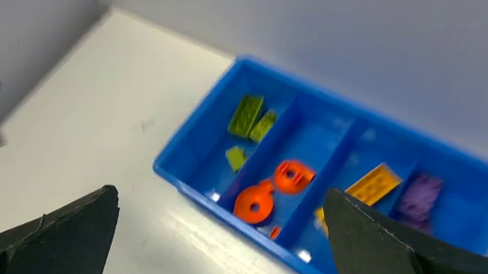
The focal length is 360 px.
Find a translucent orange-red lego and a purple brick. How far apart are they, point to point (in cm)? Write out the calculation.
Translucent orange-red lego: pixel (293, 175), depth ≈ 48.7 cm
Purple brick: pixel (417, 202), depth ≈ 41.2 cm
Gap in the image plane ≈ 13.4 cm
Depth gap = 48.7 - 41.2 = 7.5 cm
Straight-line distance = sqrt(gap in the image plane^2 + depth gap^2) = sqrt(13.4^2 + 7.5^2) = 15.4 cm
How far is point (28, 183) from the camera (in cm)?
57.4
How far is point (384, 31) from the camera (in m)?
0.381
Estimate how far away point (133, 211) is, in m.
0.515
